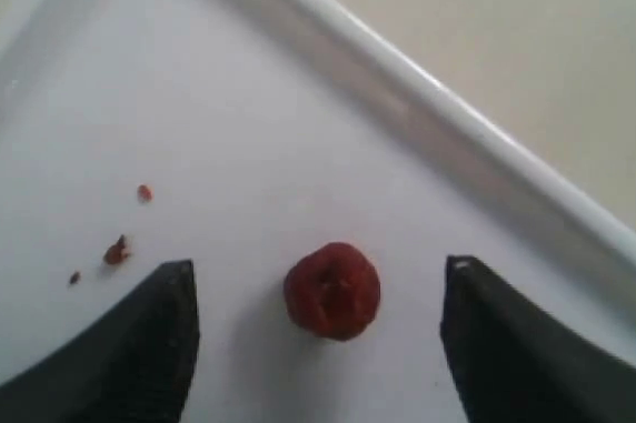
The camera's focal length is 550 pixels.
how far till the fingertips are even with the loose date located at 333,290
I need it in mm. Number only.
14
